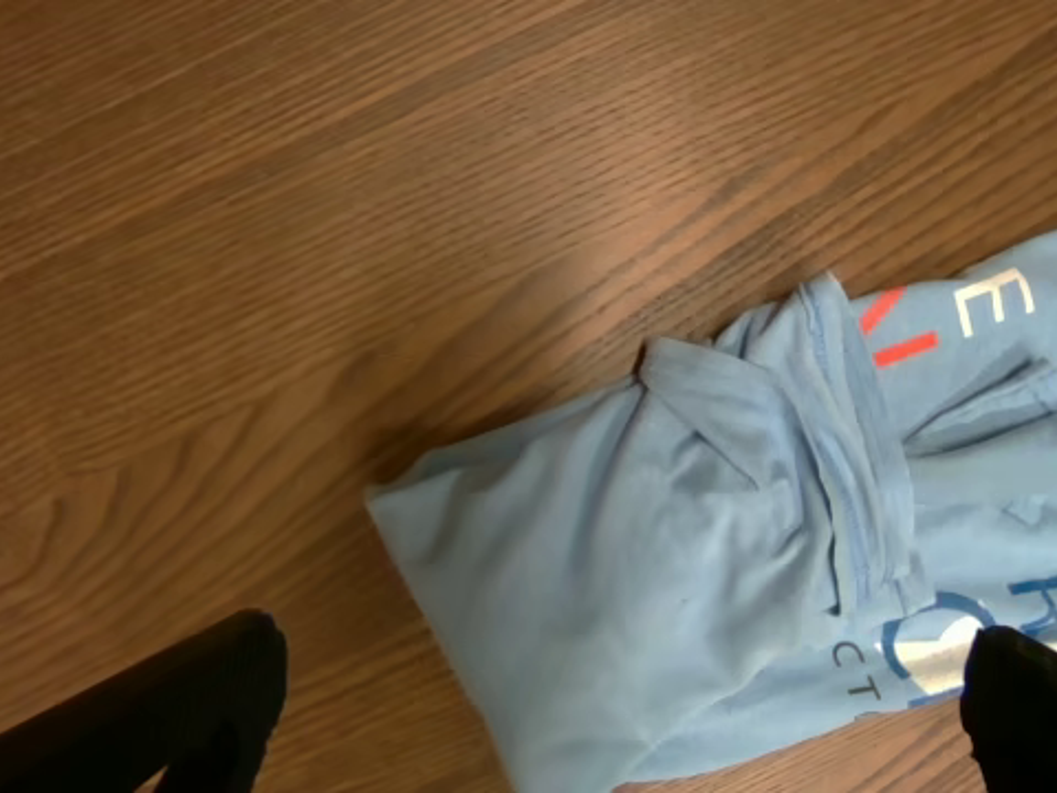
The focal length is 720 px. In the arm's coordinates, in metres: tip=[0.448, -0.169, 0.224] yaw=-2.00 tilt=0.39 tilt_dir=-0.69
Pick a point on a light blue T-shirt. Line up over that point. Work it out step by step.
Light blue T-shirt: at (710, 558)
Where the gripper would land: (574, 435)
Gap right in the picture ~ 0.060 m
Gap up in the picture ~ -0.056 m
Picture right, in the arm's axes = (cos(yaw), sin(yaw)) = (cos(-2.00), sin(-2.00)) = (-0.416, -0.909)
Picture up, in the arm's axes = (-sin(yaw), cos(yaw)) = (0.909, -0.416)
Move = gap right * picture right + gap up * picture up = 0.060 * (-0.416, -0.909) + (-0.056) * (0.909, -0.416) = (-0.076, -0.031) m
Goal = tip + move = (0.448, -0.169) + (-0.076, -0.031) = (0.372, -0.200) m
Distance to move = sqrt((-0.076)**2 + (-0.031)**2) = 0.082 m
Lined up before the move (within 0.02 m)? 0.082 >= 0.02, so no
